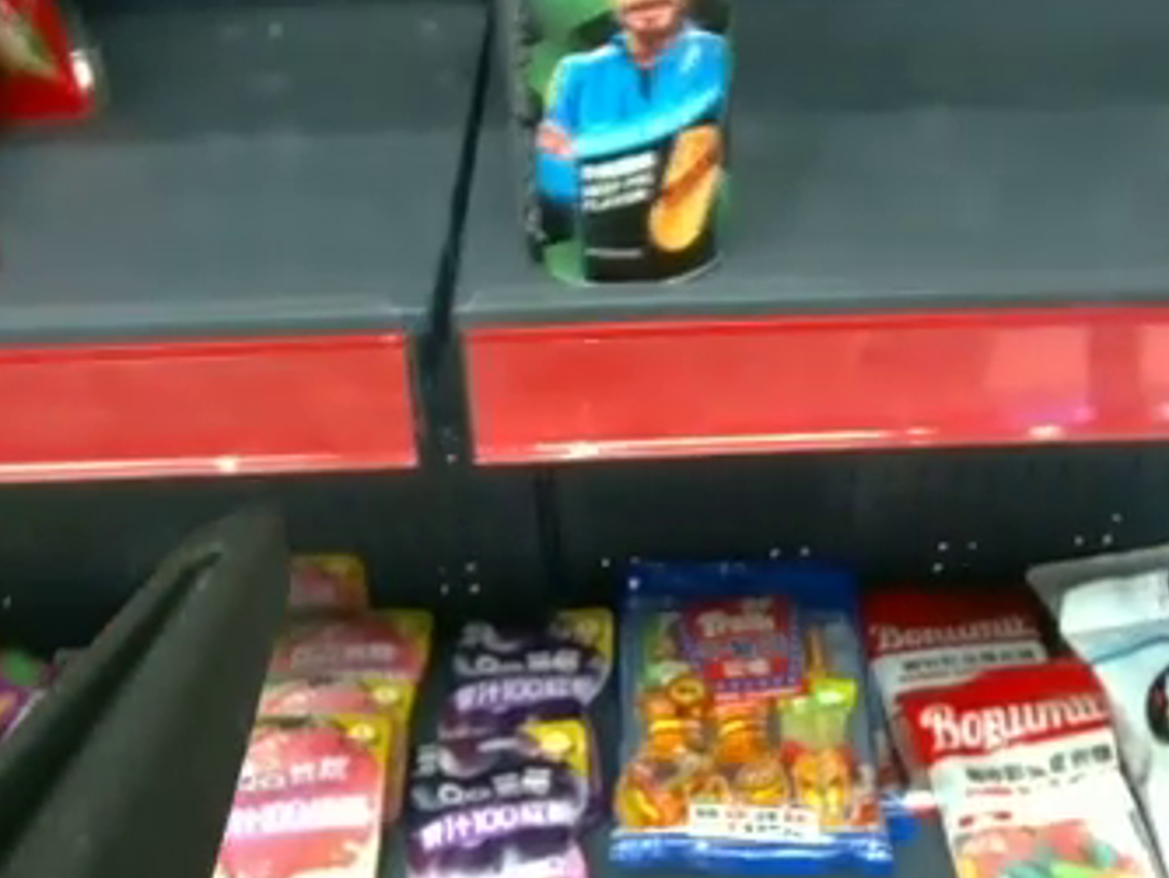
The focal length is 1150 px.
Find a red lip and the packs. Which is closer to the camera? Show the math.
Red lip: at (936, 372), depth ≈ 33.8 cm
Packs: at (747, 704), depth ≈ 70.8 cm
Depths: 33.8 < 70.8
Closer to the camera: red lip
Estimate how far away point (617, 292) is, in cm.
33.6
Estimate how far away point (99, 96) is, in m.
0.459
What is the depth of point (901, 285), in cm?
33.9
